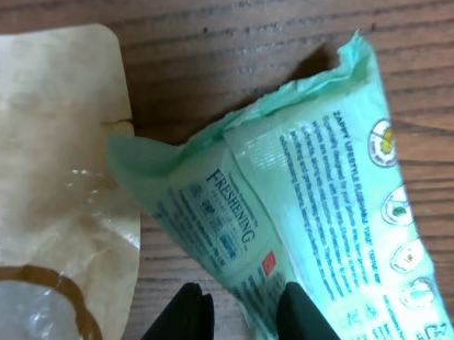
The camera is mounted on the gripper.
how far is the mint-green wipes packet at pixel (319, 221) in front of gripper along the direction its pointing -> About 2 centimetres.
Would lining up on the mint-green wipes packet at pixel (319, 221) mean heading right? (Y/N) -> Y.
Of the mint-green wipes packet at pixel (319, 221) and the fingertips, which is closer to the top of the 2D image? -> The mint-green wipes packet at pixel (319, 221).
